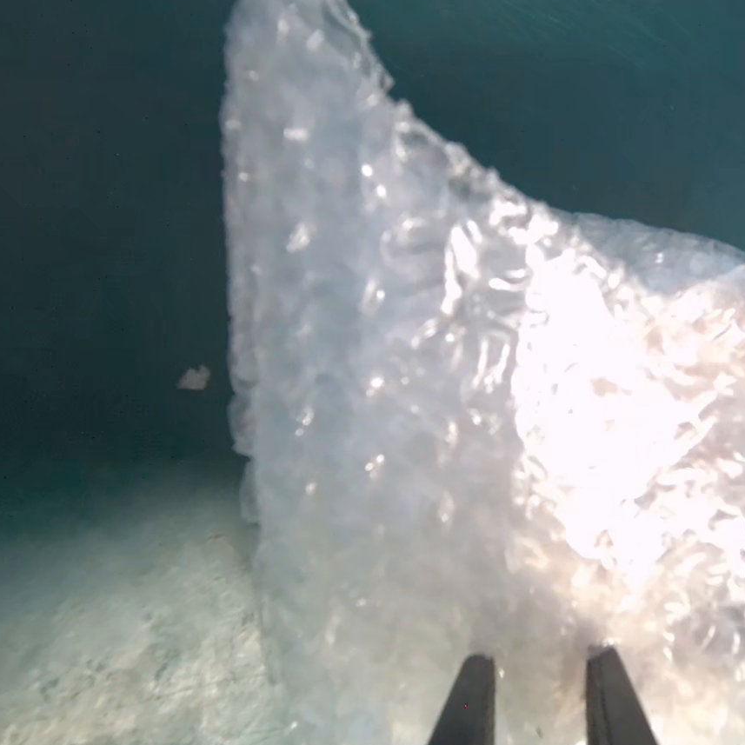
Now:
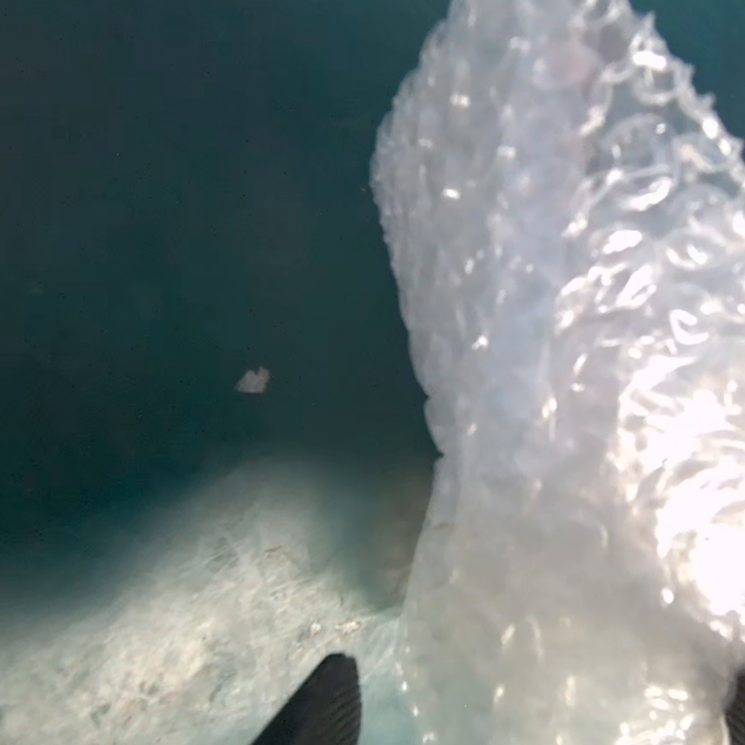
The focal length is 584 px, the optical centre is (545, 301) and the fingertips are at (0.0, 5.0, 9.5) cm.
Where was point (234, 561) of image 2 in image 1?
[177, 546]
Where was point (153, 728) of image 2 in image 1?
[101, 704]
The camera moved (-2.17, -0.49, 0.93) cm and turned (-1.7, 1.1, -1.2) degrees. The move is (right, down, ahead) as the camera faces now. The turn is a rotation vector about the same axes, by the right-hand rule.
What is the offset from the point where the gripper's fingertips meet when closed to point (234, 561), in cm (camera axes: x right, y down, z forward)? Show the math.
In image 1: (177, 546)
Lens distortion: small
Without the rotation = (177, 546) rotated by (1.7, -1.1, 1.2) degrees = (161, 521)
Shift in x = 161 − 234 = -73 px
Pixels from centre = 161 − 545 = -384 px
Depth = (focal length × move right − pixels from centre × move ahead) ÷ shift = (584 × (-2.17) − (-384) × 0.93) ÷ (-73) = (-1267.28 − (-357.12)) ÷ (-73) = -910.16 ÷ (-73) = 12.5 cm
Right of the camera ≈ -6.7 cm
Down from the camera ≈ 5.2 cm
Offset = (right, down, depth) − fingertips = (-6.7, 5.2, 12.5) − (0.0, 5.0, 9.5) = (-6.7, 0.2, 3.0) cm
If I closed now, would that point be between the fingertips? no
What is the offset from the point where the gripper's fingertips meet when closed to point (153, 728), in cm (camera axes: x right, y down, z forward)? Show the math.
In image 1: (101, 704)
Lens distortion: small
Without the rotation = (101, 704) rotated by (1.7, -1.1, 1.2) degrees = (84, 675)
Shift in x = 84 − 153 = -69 px
Pixels from centre = 84 − 545 = -461 px
Depth = (focal length × move right − pixels from centre × move ahead) ÷ shift = (584 × (-2.17) − (-461) × 0.93) ÷ (-69) = (-1267.28 − (-428.73)) ÷ (-69) = -838.55 ÷ (-69) = 12.2 cm
Right of the camera ≈ -8.2 cm
Down from the camera ≈ 8.4 cm
Offset = (right, down, depth) − fingertips = (-8.2, 8.4, 12.2) − (0.0, 5.0, 9.5) = (-8.2, 3.4, 2.7) cm
If I closed now, would that point be between the fingertips? no
